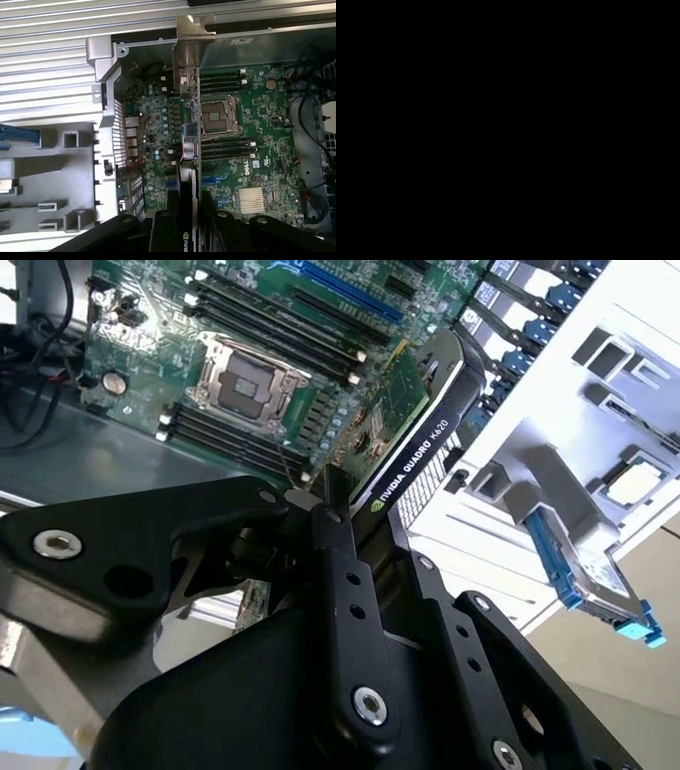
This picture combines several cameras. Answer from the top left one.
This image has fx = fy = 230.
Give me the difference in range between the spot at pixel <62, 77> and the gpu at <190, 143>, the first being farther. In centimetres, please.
approximately 30.5 cm
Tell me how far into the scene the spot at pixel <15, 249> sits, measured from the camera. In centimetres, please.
approximately 44.5 cm
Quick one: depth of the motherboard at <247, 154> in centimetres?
approximately 41.2 cm
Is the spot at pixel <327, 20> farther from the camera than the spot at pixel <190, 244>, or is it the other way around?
the spot at pixel <327, 20>
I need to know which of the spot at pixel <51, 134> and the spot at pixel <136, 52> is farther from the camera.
the spot at pixel <51, 134>
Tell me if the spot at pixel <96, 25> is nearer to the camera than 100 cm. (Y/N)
Y
